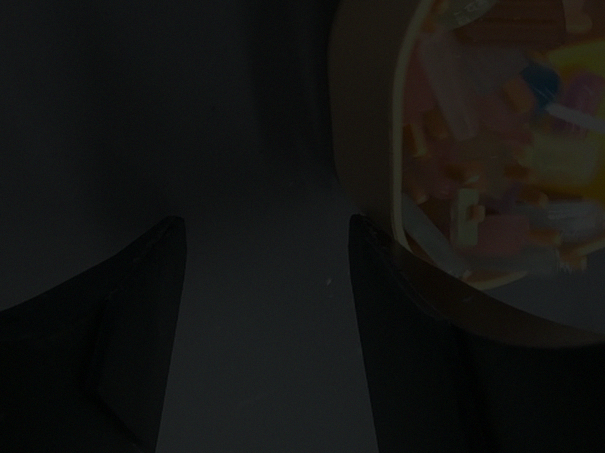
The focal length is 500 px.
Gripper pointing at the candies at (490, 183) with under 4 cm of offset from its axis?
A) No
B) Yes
A
